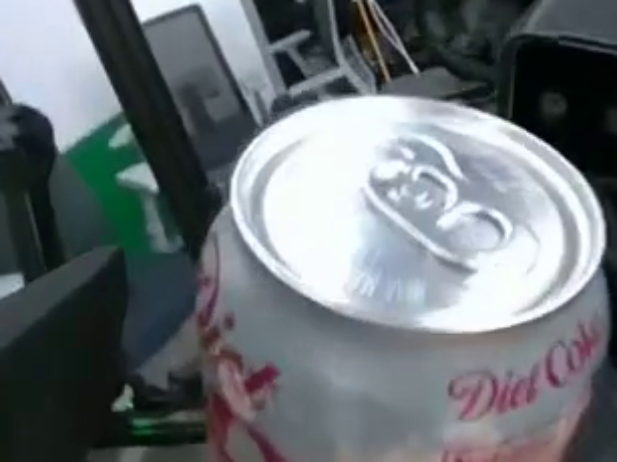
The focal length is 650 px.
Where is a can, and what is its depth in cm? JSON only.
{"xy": [402, 312], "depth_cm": 8.2}
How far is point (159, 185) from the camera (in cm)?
58.7
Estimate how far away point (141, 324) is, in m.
1.725
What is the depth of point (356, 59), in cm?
298.5
